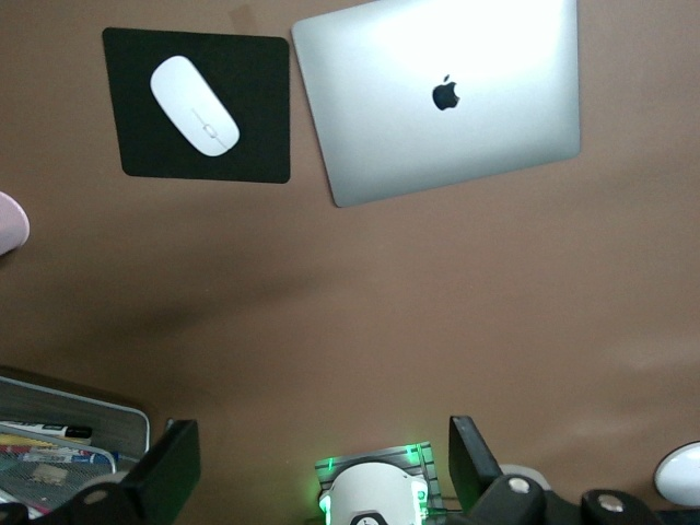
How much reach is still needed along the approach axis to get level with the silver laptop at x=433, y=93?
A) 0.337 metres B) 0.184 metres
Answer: A) 0.337 metres
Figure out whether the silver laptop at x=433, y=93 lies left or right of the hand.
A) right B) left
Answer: A) right
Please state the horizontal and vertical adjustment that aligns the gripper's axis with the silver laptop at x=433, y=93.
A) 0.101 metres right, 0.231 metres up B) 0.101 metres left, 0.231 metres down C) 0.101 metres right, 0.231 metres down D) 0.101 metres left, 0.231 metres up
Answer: A) 0.101 metres right, 0.231 metres up
